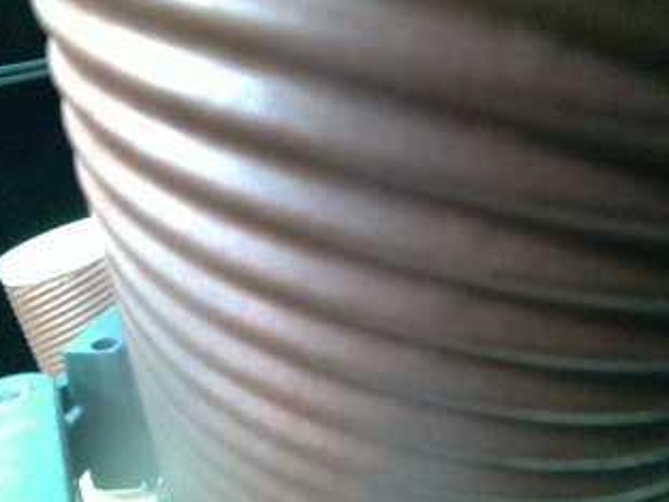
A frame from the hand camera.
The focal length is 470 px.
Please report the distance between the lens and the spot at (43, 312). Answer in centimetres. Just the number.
21.4
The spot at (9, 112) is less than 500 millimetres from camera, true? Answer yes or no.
No
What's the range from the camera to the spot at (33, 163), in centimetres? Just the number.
117.7
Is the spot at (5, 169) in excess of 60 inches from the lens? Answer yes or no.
No
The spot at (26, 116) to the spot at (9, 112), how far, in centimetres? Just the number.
3.6
